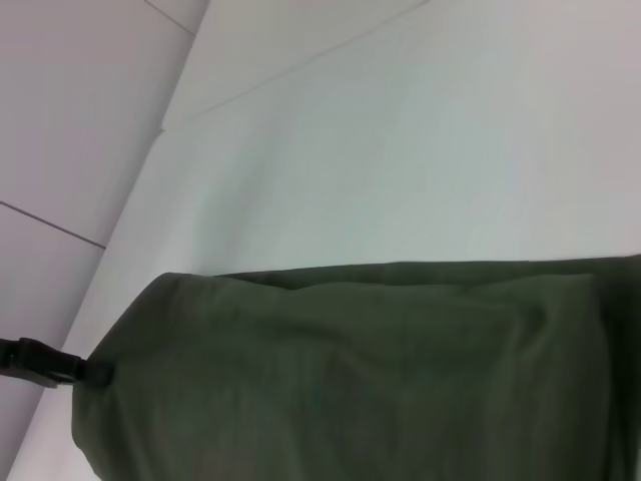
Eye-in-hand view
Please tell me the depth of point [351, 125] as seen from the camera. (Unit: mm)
538 millimeters.
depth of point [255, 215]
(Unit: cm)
60.2 centimeters.
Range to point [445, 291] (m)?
0.352 meters.
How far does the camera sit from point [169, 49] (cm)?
102.9 centimeters.
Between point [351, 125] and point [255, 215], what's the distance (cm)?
13.6 centimeters.
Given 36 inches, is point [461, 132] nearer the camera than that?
Yes.
